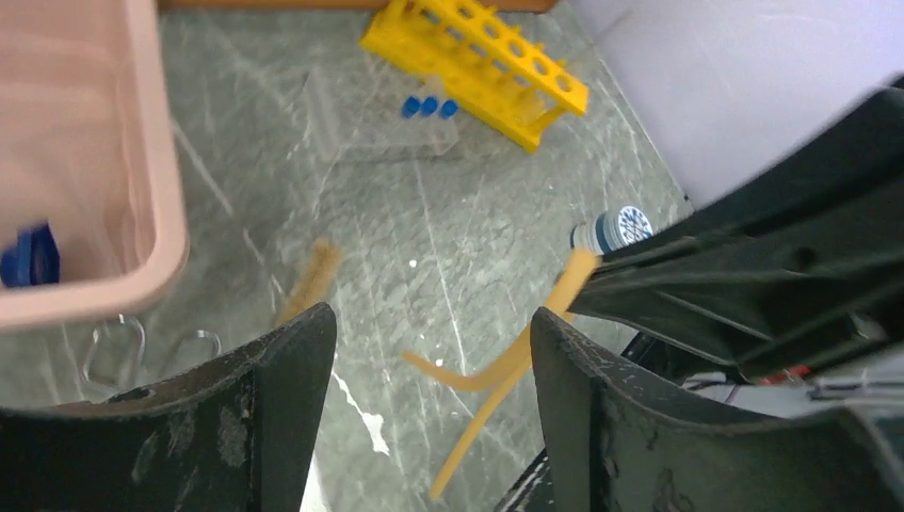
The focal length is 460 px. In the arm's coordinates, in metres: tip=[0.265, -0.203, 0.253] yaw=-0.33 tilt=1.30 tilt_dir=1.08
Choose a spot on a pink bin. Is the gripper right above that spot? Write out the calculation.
Pink bin: at (89, 171)
Spot straight below the gripper: (281, 382)
Gap right in the image ≈ -0.152 m
Gap up in the image ≈ 0.131 m
Image right, in the arm's axes = (cos(yaw), sin(yaw)) = (cos(-0.33), sin(-0.33)) = (0.946, -0.324)
Image up, in the arm's axes = (-sin(yaw), cos(yaw)) = (0.324, 0.946)
Move = gap right × image right + gap up × image up = -0.152 × (0.946, -0.324) + 0.131 × (0.324, 0.946) = (-0.101, 0.173) m
Goal = tip + move = (0.265, -0.203) + (-0.101, 0.173) = (0.164, -0.030) m
Length of the move = √((-0.101)² + 0.173²) = 0.200 m
Lined up (within 0.02 m)? 0.200 ≥ 0.02, so no
